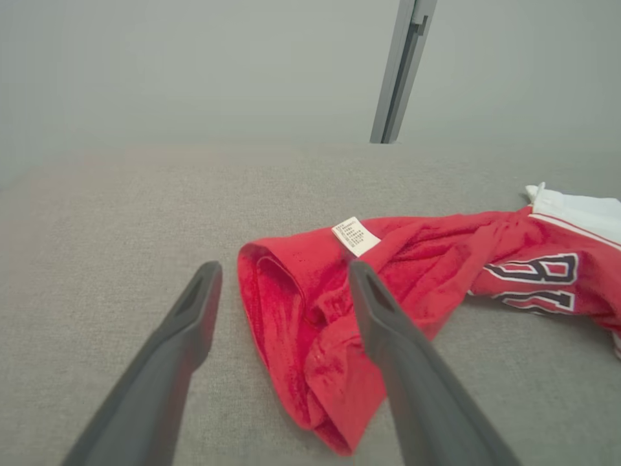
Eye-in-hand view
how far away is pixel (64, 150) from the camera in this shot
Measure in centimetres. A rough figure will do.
It's roughly 69 cm from the lens.
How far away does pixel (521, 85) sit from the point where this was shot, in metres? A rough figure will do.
Approximately 0.72 m.
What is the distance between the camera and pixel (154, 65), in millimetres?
Looks like 614 mm.
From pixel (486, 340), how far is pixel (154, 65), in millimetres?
Looks like 709 mm.
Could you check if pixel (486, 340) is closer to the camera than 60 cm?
Yes.
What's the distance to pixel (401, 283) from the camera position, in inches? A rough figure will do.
It's roughly 9 in from the lens.
